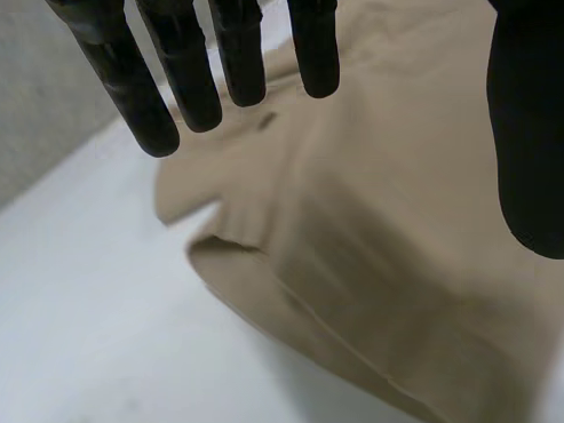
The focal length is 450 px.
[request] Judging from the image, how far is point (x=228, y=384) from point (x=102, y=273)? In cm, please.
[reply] 21.7 cm.
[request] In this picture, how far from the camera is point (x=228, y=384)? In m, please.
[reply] 0.253 m.
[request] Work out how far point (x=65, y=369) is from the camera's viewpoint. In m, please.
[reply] 0.345 m.
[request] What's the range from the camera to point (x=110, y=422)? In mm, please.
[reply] 282 mm.
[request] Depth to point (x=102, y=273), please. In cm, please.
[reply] 42.0 cm.
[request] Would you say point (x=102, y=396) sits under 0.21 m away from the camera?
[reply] No.
